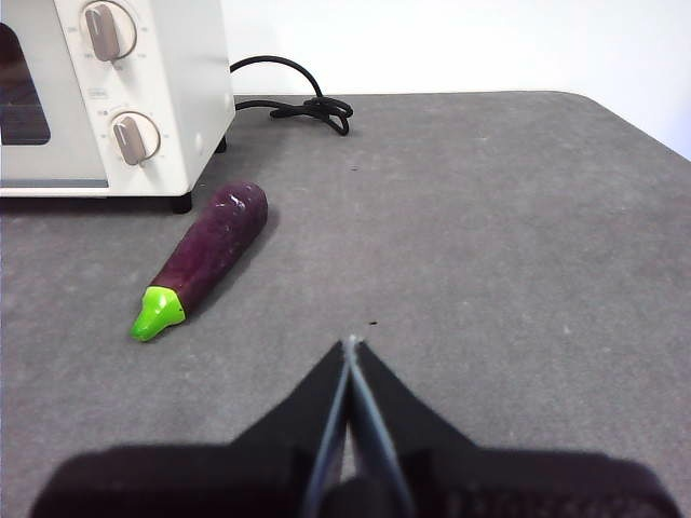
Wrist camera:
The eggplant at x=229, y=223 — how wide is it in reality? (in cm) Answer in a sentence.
The eggplant at x=229, y=223 is approximately 3.5 cm in width.
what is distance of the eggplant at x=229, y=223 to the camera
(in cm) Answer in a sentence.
The eggplant at x=229, y=223 lies at roughly 35.3 cm from the camera.
